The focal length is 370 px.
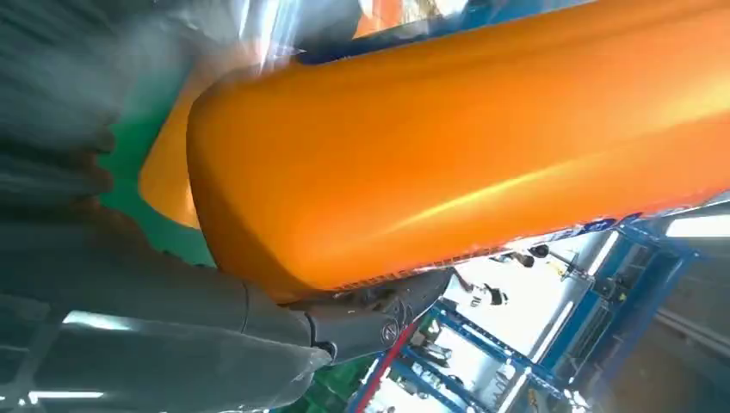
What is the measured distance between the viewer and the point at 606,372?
224.8 cm

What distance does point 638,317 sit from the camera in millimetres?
2236

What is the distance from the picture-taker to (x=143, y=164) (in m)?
0.276

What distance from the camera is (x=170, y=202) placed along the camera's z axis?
27.0cm
